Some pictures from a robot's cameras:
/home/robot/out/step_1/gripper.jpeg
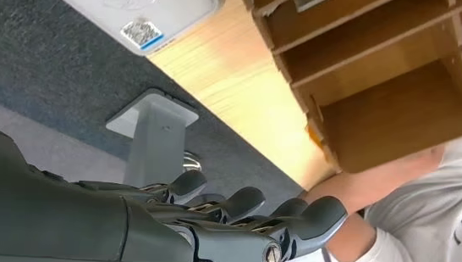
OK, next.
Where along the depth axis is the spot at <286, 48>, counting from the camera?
Depth: 8.9 inches.
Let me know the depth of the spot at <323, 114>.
It's 11.9 inches away.
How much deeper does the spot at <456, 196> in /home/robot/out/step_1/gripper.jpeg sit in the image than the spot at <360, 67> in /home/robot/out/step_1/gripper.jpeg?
By about 18.7 inches.
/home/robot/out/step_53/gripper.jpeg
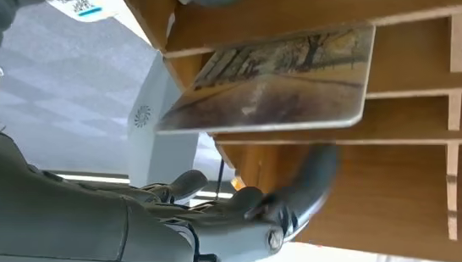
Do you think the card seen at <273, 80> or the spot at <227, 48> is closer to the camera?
Going with the card seen at <273, 80>.
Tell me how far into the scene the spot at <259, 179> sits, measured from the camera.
I'd estimate 8.7 inches.
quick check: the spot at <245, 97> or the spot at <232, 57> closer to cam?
Looks like the spot at <245, 97>.
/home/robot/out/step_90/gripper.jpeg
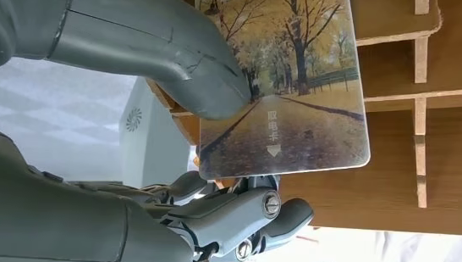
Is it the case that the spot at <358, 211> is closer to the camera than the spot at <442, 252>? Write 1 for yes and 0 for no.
1
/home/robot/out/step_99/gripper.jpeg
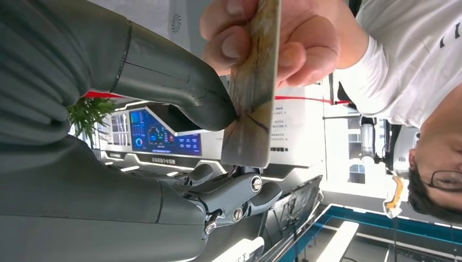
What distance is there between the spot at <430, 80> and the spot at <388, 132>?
approx 38.0 inches
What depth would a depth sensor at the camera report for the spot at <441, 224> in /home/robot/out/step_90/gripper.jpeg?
Depth: 7.3 inches.
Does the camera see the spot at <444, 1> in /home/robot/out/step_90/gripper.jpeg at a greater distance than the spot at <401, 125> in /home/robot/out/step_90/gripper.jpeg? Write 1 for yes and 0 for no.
0
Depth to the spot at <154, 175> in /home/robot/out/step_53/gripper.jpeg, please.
Looks like 48.5 inches.
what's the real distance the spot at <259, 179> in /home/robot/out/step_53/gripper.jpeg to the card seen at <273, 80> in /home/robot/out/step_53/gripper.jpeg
Approximately 4.9 inches.
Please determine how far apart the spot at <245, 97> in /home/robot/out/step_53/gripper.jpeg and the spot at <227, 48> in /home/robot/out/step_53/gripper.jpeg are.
It's about 1.4 inches.
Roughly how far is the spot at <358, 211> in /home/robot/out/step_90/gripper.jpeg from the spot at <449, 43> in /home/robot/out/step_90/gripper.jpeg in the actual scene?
About 4.1 inches apart.
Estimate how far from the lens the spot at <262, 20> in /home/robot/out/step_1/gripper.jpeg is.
It's about 9.0 inches away.
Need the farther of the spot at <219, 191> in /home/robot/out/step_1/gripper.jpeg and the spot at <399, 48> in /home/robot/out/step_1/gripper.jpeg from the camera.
The spot at <219, 191> in /home/robot/out/step_1/gripper.jpeg is the farther one.
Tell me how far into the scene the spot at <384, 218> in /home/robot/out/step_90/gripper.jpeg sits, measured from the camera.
Somewhere near 7.8 inches.
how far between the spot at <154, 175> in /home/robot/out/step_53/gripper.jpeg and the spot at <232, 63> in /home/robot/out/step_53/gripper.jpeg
Around 45.2 inches.
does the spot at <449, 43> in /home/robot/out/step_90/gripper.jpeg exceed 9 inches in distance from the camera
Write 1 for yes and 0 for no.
0
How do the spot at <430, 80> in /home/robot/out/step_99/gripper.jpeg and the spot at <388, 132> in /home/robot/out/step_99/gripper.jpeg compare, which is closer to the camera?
It looks like the spot at <430, 80> in /home/robot/out/step_99/gripper.jpeg is nearer.
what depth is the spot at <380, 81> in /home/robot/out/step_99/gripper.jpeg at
Looks like 21.2 inches.
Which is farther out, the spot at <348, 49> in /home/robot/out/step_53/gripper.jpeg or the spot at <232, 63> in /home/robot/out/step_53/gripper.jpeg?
the spot at <232, 63> in /home/robot/out/step_53/gripper.jpeg
